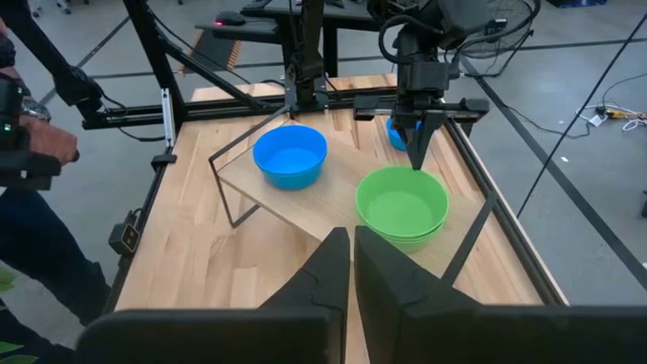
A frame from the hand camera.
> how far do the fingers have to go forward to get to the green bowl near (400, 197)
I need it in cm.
Roughly 34.9 cm
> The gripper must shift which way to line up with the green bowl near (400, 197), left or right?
Right
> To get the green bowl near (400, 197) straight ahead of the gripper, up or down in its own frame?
Down
